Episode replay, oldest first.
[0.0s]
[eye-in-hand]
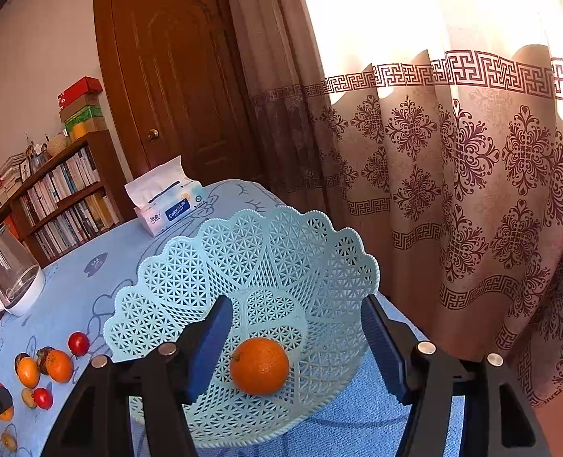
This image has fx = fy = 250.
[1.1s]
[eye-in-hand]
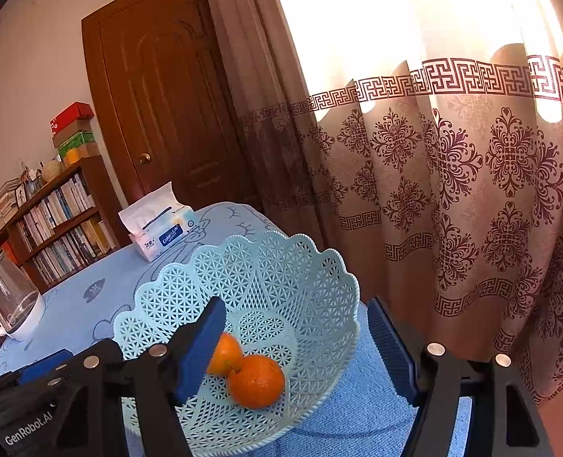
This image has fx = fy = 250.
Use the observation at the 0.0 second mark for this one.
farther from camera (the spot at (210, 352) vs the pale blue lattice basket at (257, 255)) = pale blue lattice basket at (257, 255)
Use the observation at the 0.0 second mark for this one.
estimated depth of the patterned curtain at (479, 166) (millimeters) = 250
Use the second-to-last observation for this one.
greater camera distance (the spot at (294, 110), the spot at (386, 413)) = spot at (294, 110)
